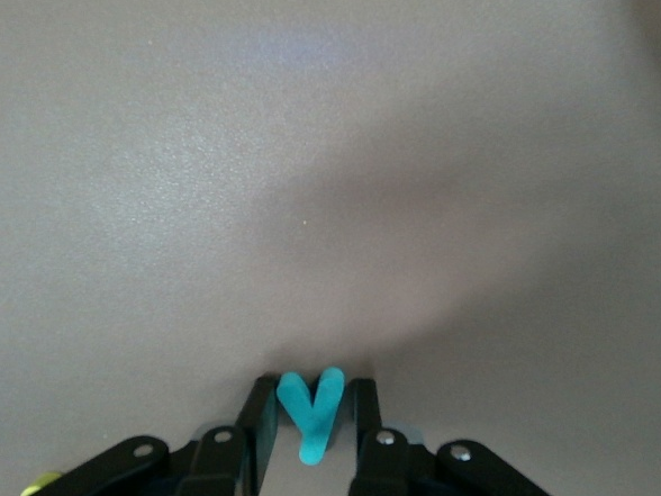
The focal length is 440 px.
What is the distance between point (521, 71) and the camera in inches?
5.30

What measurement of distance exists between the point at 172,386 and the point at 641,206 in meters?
0.176

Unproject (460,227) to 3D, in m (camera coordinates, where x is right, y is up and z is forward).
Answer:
(0.044, 0.007, 0.145)

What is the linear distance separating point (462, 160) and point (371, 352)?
73 millimetres

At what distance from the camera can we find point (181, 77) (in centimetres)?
14.4

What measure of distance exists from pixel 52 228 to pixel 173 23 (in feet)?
0.274

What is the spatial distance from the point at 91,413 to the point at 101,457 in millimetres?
69

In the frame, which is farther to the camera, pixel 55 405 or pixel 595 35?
pixel 55 405

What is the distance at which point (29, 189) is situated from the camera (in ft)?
0.511

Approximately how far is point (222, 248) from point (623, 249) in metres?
0.136

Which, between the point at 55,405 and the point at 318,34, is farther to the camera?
the point at 55,405

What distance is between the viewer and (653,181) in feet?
0.448

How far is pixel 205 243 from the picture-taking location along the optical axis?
0.503 ft

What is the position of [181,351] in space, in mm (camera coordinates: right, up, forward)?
(-55, -38, 161)

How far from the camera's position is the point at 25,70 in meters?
0.149

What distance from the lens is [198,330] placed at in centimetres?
15.9

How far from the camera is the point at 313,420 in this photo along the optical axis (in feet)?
0.500

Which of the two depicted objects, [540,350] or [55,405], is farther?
[55,405]

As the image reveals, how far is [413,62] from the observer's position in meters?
0.137

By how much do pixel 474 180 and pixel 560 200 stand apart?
29 millimetres

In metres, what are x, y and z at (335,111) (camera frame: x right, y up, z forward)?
(0.002, 0.044, 0.142)
